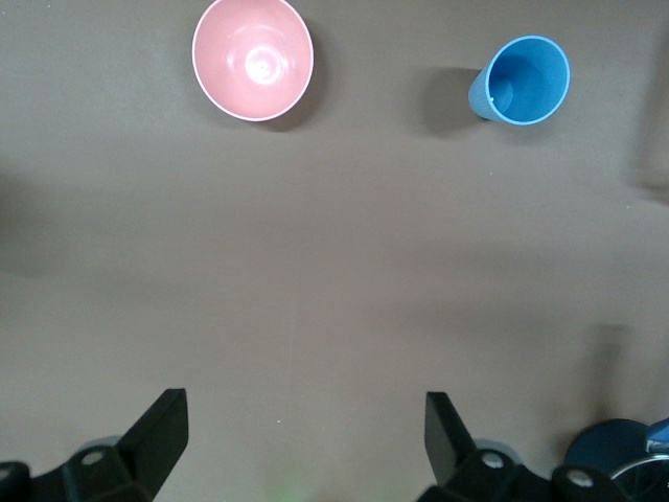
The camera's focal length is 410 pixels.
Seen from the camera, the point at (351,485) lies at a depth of 64.6 cm.
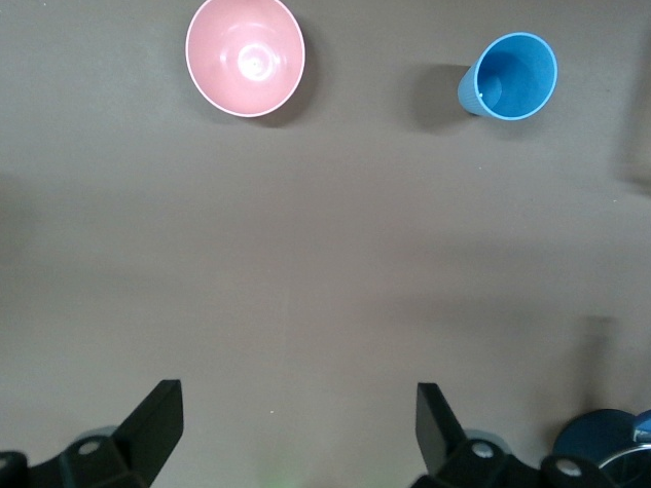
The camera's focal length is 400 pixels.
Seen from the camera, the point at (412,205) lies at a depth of 53.6 cm.
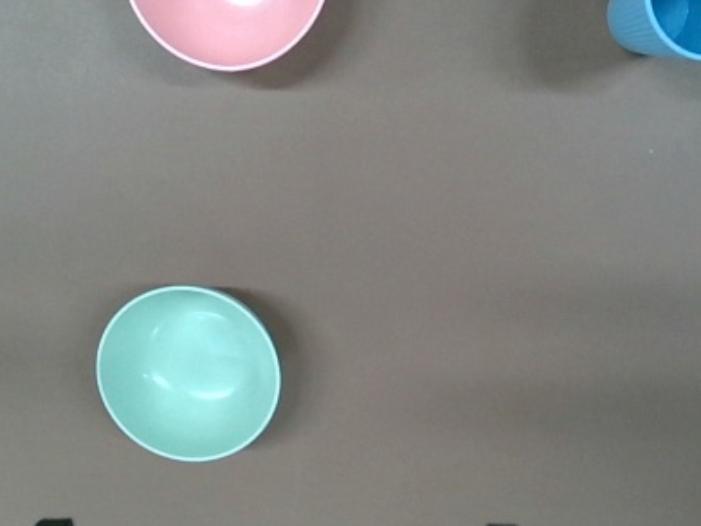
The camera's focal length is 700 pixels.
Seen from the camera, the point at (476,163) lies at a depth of 51.6 cm.
